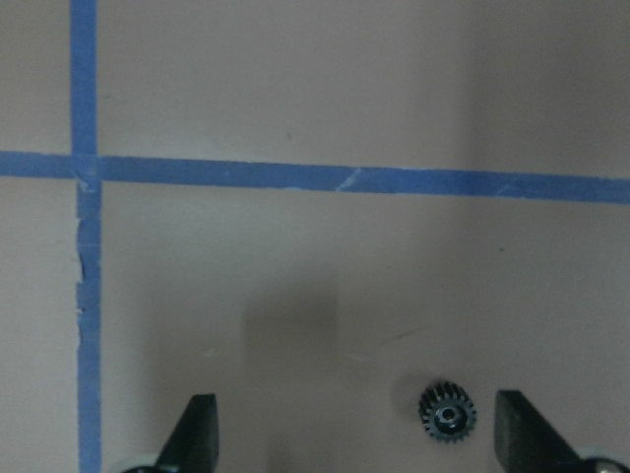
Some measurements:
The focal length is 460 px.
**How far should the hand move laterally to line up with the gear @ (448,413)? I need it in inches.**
1.6 inches right

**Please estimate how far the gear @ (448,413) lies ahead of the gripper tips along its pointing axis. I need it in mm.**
27 millimeters

